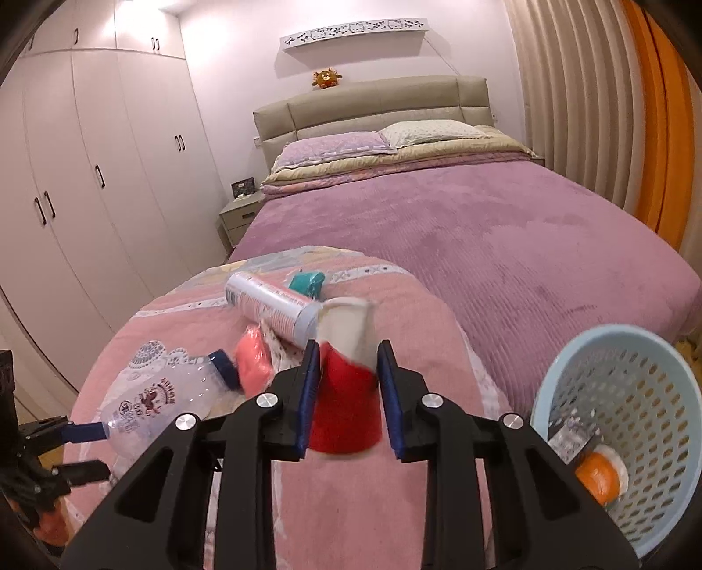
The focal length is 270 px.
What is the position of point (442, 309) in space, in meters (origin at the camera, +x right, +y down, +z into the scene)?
(0.094, 0.025, 0.266)

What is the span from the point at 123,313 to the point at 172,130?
4.295ft

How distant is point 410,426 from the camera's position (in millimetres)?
69

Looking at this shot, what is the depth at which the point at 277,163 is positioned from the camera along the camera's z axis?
60.15 inches

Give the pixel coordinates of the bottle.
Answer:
(162,404)

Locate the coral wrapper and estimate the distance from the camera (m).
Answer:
(252, 364), 0.215 m

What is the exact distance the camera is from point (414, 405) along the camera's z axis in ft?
0.248

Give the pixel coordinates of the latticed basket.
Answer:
[632, 438]

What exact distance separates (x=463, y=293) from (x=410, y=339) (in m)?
0.354

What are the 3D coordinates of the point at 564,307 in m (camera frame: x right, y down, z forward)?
(0.444, 0.046, 0.432)

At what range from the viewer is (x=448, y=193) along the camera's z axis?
1.020 metres

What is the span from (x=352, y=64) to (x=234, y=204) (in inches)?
58.91

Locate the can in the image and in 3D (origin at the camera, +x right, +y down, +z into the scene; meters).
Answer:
(273, 311), at (-0.069, 0.024, 0.237)

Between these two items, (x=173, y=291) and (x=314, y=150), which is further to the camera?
(x=314, y=150)

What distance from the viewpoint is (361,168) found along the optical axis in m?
1.390

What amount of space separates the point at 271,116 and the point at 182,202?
0.901 meters

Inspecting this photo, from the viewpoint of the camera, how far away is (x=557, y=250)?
1.906 feet

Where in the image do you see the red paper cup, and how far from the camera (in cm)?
[344, 404], 10.1 cm

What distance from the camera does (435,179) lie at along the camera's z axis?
1204 mm

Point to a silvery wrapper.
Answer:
(570,434)

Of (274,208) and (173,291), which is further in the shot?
(274,208)

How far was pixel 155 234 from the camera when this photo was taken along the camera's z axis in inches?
48.69
